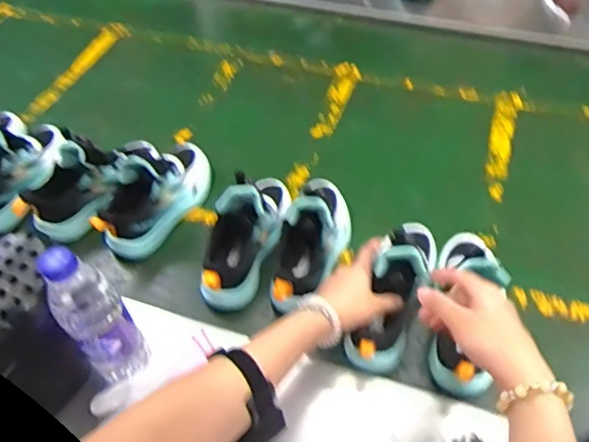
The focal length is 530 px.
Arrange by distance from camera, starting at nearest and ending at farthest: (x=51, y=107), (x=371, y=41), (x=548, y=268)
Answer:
1. (x=548, y=268)
2. (x=51, y=107)
3. (x=371, y=41)

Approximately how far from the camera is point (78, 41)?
3.634 feet

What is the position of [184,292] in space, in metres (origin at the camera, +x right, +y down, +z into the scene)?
(-0.159, 0.104, 0.765)

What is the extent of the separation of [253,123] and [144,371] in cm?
48.4

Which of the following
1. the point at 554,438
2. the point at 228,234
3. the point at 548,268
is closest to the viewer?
the point at 554,438

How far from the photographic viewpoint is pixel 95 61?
105.7 centimetres

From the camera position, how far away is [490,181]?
0.846 metres

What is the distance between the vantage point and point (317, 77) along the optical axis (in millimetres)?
994

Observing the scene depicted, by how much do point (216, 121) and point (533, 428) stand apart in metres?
0.724

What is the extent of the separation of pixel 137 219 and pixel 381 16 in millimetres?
705

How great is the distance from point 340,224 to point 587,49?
0.729 meters

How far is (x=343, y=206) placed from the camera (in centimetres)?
76.3

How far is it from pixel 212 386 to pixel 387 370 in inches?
10.11

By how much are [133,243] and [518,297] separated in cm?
53.2

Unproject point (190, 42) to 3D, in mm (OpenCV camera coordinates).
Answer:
(-204, -352, 1040)

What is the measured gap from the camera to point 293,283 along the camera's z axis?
65.2cm

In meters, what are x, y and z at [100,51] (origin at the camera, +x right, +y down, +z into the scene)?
(-0.396, -0.347, 1.077)

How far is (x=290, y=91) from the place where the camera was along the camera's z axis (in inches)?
38.43

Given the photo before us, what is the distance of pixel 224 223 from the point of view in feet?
2.270

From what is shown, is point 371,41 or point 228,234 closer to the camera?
point 228,234

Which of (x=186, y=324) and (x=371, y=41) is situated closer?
(x=186, y=324)

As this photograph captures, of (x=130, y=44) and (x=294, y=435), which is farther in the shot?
(x=130, y=44)

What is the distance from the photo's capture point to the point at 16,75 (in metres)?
1.087
